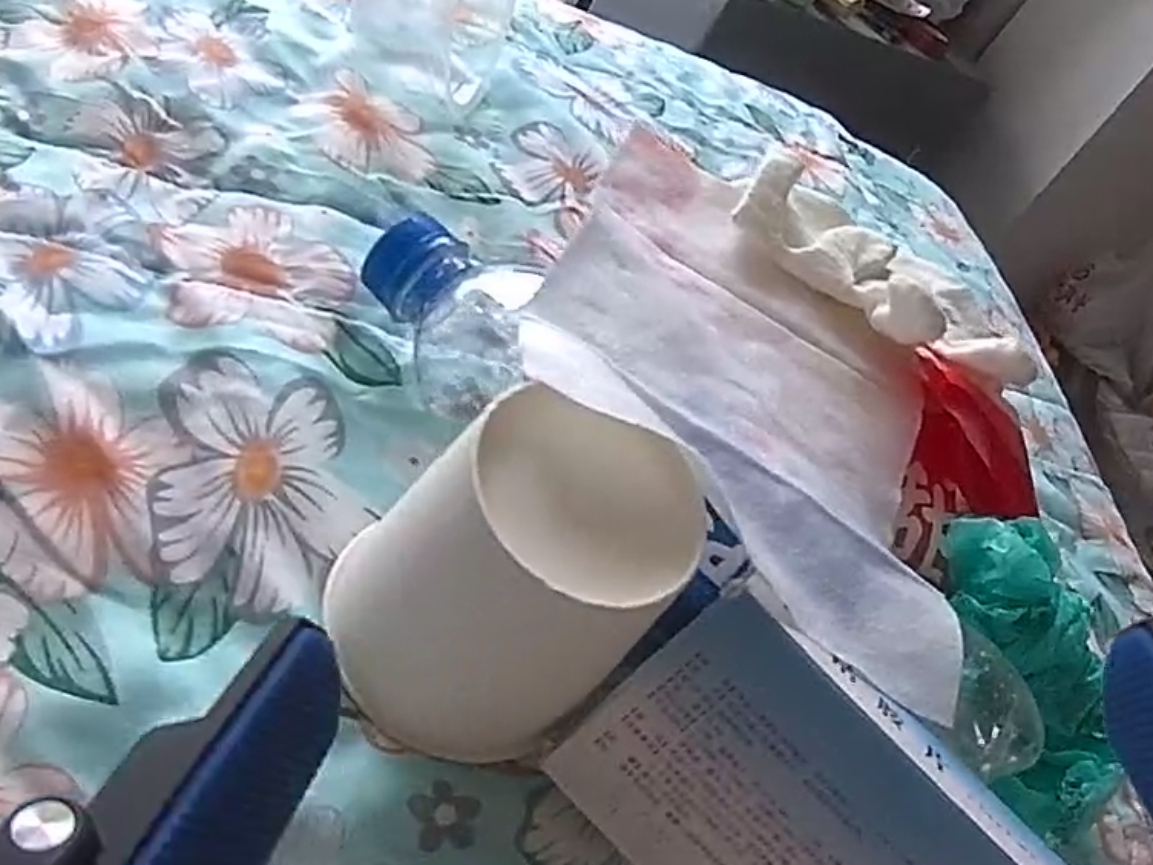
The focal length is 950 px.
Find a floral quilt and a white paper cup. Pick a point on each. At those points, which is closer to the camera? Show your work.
Floral quilt: at (66, 404), depth ≈ 20.6 cm
White paper cup: at (543, 543), depth ≈ 17.0 cm
Compare the depths: 17.0 < 20.6
Answer: white paper cup
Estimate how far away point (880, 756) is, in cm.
19.9
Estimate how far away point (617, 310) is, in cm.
25.7
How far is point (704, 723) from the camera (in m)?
0.205
